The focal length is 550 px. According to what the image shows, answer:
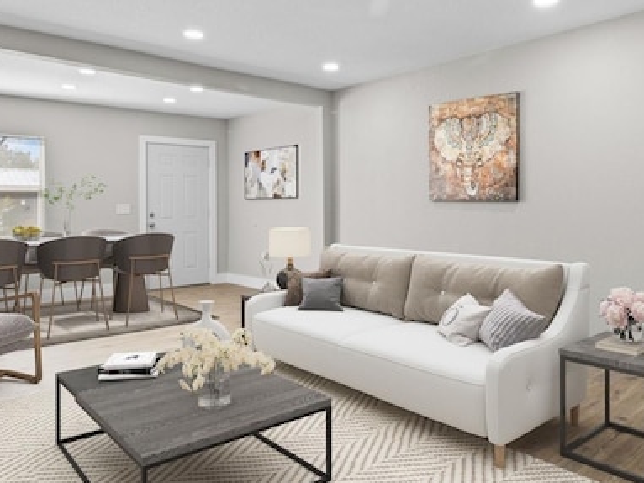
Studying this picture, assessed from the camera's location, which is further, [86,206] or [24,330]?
[86,206]

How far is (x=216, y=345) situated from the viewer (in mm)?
2209

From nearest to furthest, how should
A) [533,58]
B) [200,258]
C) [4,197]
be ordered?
[533,58] → [4,197] → [200,258]

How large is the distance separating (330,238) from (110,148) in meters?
3.09

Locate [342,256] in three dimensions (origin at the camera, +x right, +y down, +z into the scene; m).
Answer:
(0.15, 0.11, 4.11)

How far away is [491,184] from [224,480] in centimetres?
324

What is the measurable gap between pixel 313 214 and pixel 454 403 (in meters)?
4.28

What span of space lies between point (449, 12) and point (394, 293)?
1.98m

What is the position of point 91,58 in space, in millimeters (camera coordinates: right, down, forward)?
(-1863, -1491, 4408)

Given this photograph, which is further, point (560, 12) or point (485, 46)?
point (485, 46)

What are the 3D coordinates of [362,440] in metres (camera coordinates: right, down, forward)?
(0.20, 0.97, 2.75)

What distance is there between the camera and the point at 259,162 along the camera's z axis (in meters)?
7.51

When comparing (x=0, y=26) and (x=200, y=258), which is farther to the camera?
(x=200, y=258)

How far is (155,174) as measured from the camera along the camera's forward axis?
24.5ft

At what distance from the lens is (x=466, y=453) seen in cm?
259

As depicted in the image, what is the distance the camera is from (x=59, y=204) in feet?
21.8

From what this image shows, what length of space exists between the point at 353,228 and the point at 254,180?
2139mm

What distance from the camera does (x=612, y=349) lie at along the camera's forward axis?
8.07 ft

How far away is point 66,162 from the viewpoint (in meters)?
6.69

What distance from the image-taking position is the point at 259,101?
21.9 ft

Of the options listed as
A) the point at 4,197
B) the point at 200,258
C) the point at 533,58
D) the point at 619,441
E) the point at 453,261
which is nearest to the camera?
the point at 619,441

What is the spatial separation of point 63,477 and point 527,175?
12.2ft

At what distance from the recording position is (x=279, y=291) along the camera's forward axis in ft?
13.6
